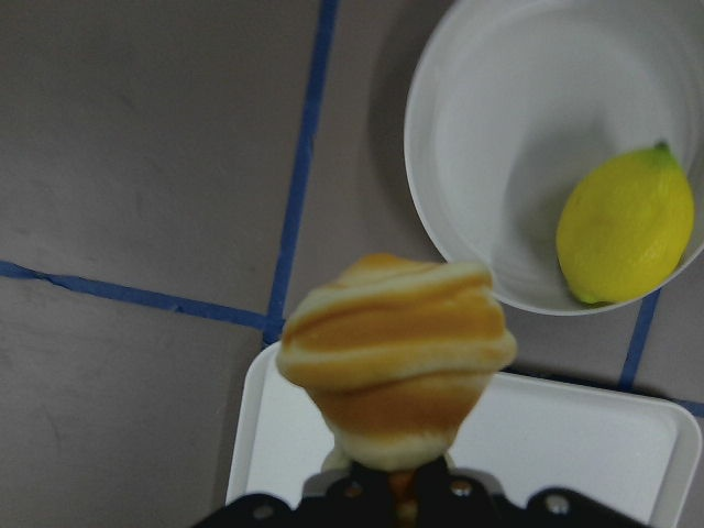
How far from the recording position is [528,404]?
1.110 feet

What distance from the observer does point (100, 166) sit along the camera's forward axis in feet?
0.997

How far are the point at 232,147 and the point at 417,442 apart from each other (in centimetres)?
23.2

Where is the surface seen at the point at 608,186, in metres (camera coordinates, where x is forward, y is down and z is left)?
(0.273, -0.041, -0.136)

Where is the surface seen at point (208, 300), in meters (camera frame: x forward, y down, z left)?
(0.320, 0.023, 0.091)

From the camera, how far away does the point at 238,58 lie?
0.296 meters

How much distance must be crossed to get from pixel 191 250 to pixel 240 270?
0.032m

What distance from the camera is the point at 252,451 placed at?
33.7cm

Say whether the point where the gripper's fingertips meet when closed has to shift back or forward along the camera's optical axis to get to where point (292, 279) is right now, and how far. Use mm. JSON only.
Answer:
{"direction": "forward", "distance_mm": 160}

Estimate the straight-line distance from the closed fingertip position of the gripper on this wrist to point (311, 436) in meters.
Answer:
0.189

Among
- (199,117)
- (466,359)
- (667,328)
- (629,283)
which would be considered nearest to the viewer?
(466,359)

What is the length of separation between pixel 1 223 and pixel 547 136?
0.333 meters

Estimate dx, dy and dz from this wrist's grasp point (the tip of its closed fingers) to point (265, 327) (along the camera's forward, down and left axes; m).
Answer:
(0.164, -0.018, 0.068)

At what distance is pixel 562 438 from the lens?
1.126ft

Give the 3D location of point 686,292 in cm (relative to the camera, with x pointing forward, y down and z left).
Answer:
(33.0, 1.8, -21.5)

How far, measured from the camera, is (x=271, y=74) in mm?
298

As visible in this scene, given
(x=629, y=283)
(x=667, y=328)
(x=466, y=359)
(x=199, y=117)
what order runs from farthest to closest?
(x=667, y=328), (x=199, y=117), (x=629, y=283), (x=466, y=359)

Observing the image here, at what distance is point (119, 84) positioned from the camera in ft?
0.970

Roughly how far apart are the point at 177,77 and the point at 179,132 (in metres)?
0.031

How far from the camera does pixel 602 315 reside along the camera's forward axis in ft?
1.086

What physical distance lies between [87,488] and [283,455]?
0.133 m

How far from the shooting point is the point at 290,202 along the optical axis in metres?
0.311

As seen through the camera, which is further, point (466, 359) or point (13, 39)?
point (13, 39)

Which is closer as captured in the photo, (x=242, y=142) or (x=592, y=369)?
(x=242, y=142)

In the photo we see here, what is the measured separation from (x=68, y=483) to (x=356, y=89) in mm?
316

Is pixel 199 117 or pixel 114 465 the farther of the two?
pixel 114 465

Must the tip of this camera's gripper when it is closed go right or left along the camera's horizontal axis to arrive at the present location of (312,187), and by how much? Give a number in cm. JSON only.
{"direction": "left", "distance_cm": 3.7}
